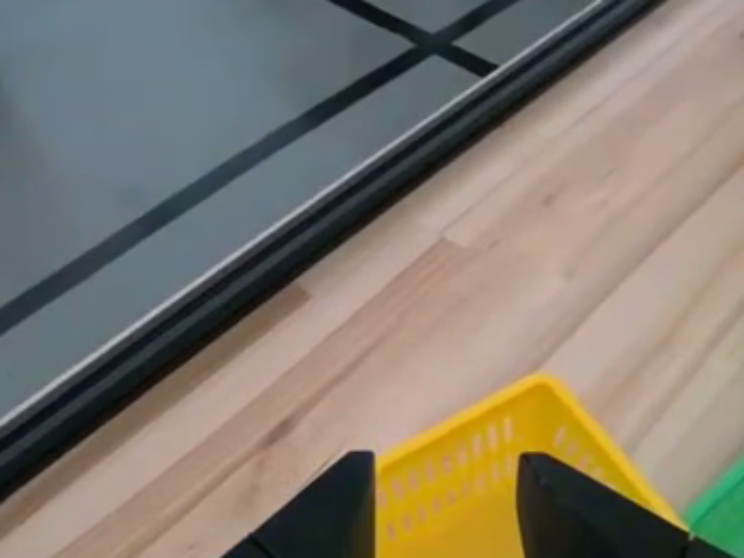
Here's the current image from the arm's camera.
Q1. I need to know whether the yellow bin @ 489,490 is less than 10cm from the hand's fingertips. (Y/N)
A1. N

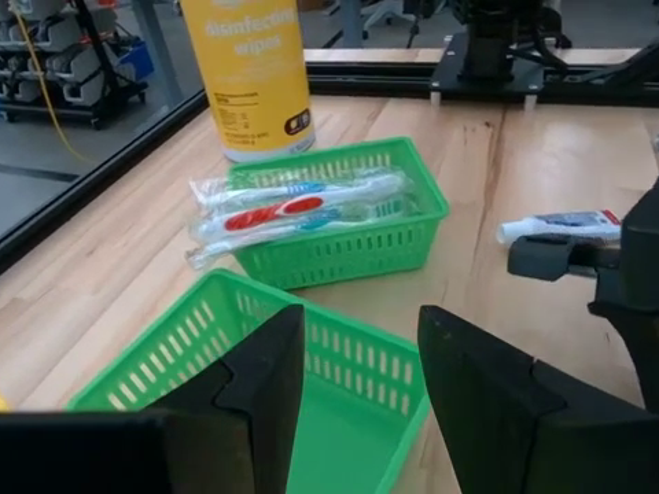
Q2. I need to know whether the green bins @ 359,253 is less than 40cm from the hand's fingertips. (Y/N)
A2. Y

